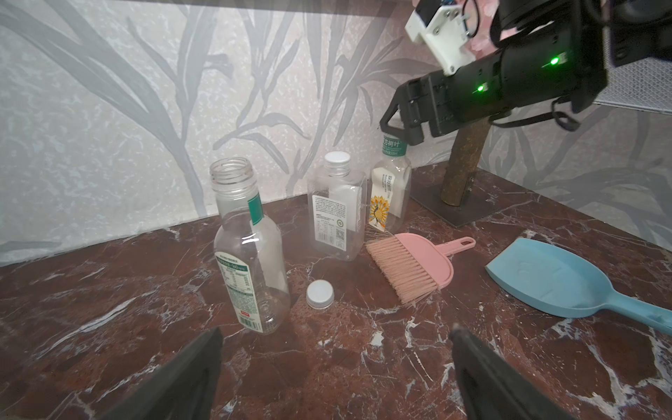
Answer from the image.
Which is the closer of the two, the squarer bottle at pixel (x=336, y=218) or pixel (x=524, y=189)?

squarer bottle at pixel (x=336, y=218)

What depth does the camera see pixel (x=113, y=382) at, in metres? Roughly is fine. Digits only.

0.26

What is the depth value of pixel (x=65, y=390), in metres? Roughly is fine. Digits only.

0.25

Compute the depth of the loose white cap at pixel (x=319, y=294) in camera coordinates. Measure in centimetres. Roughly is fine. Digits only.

34

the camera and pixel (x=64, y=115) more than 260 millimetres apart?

yes

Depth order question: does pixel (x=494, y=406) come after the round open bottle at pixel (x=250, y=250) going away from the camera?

no

